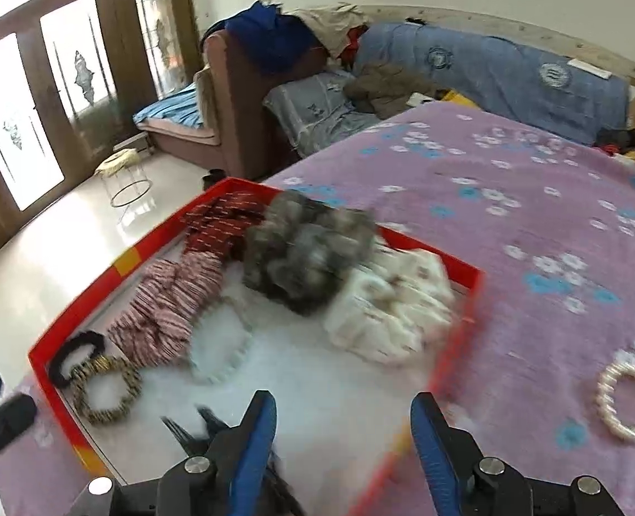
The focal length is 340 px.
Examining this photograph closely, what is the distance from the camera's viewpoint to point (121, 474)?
15.6 cm

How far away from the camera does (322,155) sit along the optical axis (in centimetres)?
43.7

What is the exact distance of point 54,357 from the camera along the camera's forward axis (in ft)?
0.707

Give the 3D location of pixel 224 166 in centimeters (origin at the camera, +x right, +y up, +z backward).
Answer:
(-56.6, 56.3, -197.6)

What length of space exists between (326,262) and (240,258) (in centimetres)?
9.6

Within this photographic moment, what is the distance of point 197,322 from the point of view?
0.767 ft

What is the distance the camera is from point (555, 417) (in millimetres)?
163

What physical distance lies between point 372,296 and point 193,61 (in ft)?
12.344

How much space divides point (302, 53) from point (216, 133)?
0.637 meters

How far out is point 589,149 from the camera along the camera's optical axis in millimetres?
424

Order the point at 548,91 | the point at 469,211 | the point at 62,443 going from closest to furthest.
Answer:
the point at 62,443 < the point at 469,211 < the point at 548,91

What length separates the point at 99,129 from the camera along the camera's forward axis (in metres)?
2.610

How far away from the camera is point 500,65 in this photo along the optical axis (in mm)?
1212

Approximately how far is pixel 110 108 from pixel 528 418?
360.5 centimetres

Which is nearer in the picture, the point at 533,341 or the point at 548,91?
the point at 533,341

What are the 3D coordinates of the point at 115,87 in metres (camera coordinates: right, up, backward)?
(-1.923, 1.702, -2.553)

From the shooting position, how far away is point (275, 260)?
216mm

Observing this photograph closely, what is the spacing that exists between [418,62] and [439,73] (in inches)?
5.27

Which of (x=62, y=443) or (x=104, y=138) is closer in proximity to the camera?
(x=62, y=443)

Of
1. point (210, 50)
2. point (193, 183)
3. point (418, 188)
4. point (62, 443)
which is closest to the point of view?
point (62, 443)

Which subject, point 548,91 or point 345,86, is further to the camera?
point 345,86

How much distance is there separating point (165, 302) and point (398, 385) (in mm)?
162

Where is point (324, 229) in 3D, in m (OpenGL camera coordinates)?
(0.004, 0.017, -0.209)
